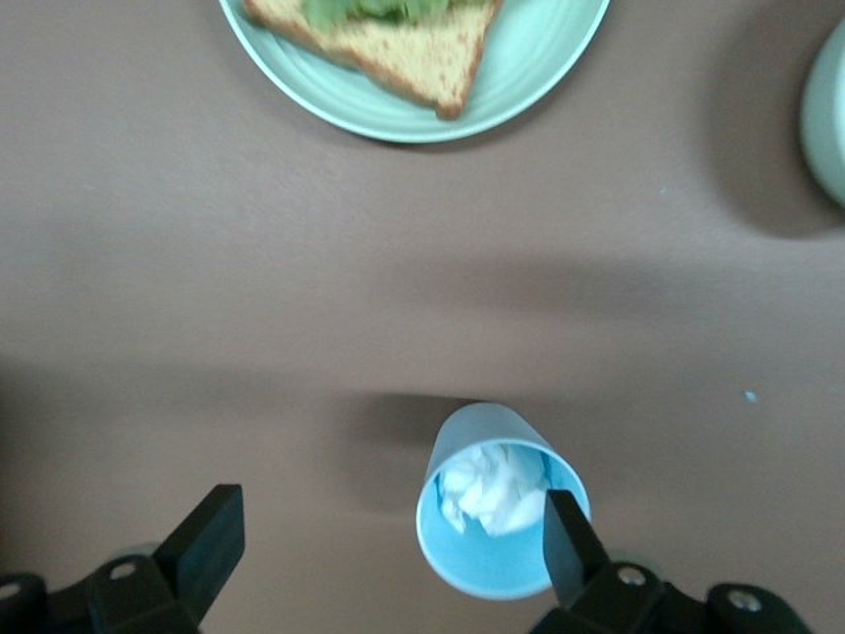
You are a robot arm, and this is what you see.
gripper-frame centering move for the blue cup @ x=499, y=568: right 1.8 inches, down 2.5 inches
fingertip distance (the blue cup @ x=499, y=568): 4.3 inches
